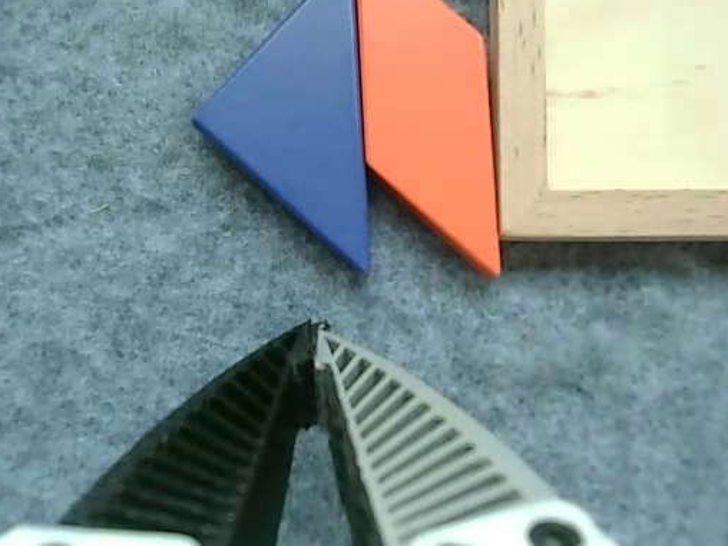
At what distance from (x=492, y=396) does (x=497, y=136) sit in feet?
0.170

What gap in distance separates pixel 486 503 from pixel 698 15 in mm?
111

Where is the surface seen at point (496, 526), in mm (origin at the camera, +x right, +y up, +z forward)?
(15, -29, 75)

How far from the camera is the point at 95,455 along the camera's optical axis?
0.133 m

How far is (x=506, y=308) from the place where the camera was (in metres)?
0.133

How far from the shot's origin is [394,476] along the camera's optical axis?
0.086 metres

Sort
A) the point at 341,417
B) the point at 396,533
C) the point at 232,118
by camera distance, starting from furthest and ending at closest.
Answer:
the point at 232,118 → the point at 341,417 → the point at 396,533

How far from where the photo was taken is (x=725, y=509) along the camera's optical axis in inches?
5.17

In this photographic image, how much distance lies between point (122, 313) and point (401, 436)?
7.0 cm

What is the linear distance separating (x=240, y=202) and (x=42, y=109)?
0.047m

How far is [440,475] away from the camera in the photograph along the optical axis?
0.283 feet

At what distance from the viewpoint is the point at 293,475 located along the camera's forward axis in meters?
0.132

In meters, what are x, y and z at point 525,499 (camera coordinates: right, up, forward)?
(0.020, -0.028, 0.081)

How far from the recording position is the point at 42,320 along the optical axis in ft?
0.439

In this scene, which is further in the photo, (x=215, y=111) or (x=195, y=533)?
(x=215, y=111)

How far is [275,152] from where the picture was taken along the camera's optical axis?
12.5 cm

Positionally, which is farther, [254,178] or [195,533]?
[254,178]

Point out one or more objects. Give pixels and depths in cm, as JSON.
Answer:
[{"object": "orange parallelogram", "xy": [423, 105], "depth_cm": 12.6}, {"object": "dark blue triangle", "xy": [301, 141], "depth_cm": 12.6}]
